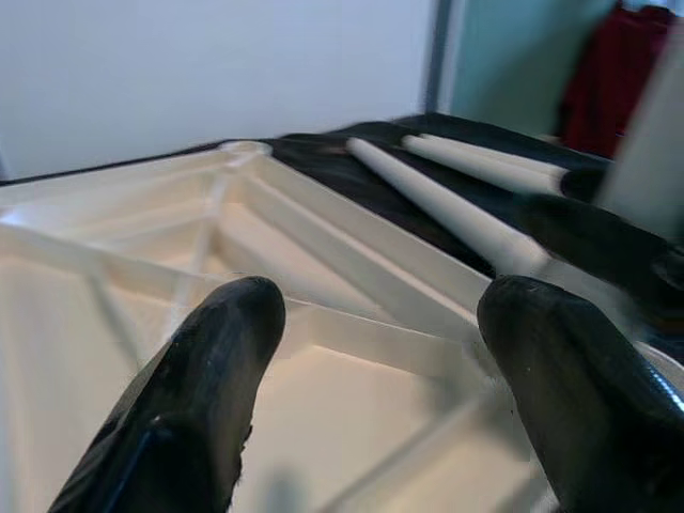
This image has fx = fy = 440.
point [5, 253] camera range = 33.9 cm
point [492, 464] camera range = 19.4 cm
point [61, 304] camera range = 30.0 cm
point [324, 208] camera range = 42.0 cm
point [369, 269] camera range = 34.7 cm
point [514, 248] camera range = 33.8 cm
